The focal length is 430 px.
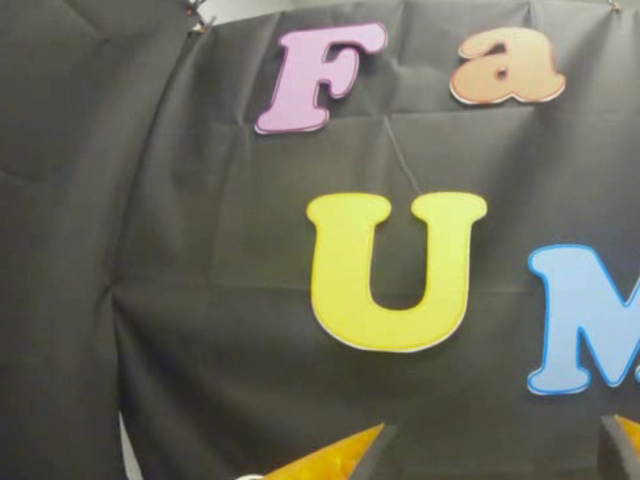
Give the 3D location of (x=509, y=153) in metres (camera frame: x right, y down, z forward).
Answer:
(0.387, -0.212, 0.798)

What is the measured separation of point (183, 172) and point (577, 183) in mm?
937

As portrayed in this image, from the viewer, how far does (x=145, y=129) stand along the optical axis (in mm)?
1074

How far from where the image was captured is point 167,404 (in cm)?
91.9

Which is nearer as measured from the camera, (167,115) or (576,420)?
(576,420)

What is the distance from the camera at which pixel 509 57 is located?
0.85 metres

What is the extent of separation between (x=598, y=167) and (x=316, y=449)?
901mm

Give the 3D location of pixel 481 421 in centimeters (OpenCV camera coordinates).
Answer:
(27.5, 39.5, 68.4)

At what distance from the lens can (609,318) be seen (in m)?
0.64

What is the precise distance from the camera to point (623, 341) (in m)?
0.61

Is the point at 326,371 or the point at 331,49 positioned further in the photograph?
the point at 331,49

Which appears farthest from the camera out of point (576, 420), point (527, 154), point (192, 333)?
point (192, 333)

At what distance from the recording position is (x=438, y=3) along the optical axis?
3.157 feet

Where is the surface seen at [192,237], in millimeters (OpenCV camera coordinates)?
(-313, -7, 985)

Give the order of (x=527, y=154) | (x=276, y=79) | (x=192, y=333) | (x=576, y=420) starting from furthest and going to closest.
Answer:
1. (x=276, y=79)
2. (x=192, y=333)
3. (x=527, y=154)
4. (x=576, y=420)

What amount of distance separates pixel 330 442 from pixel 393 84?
0.91 m

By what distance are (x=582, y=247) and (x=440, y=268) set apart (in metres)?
0.29

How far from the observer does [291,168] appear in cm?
95.7

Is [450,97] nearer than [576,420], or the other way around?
[576,420]

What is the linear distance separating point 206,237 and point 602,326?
87.8cm

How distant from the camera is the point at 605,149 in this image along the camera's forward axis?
720 mm

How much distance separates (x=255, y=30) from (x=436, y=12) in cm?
53.8

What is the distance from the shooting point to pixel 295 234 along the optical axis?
2.968 feet
